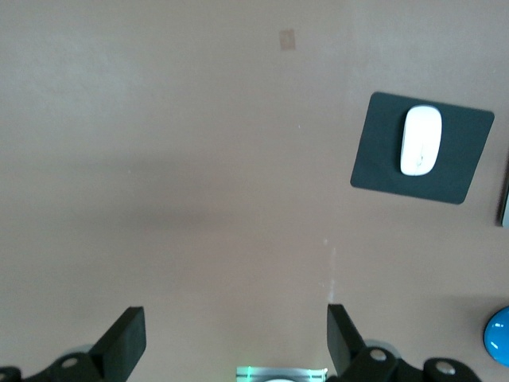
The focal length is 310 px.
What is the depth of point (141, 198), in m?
0.559
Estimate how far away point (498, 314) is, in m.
0.600
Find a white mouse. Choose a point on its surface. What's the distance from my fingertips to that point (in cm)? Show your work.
Where the fingertips would meet: at (237, 311), depth ≈ 16.4 cm
White mouse: at (423, 122), depth ≈ 48.7 cm
Forward = object depth - fingertip depth = 48.7 - 16.4 = 32.3 cm
Right of the fingertips ≈ 27.6 cm
Down from the fingertips ≈ -17.6 cm
Total distance = √(forward² + right² + down²) = √(32.3² + 27.6² + (-17.6)²) = 46.0 cm
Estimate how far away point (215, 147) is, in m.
0.530
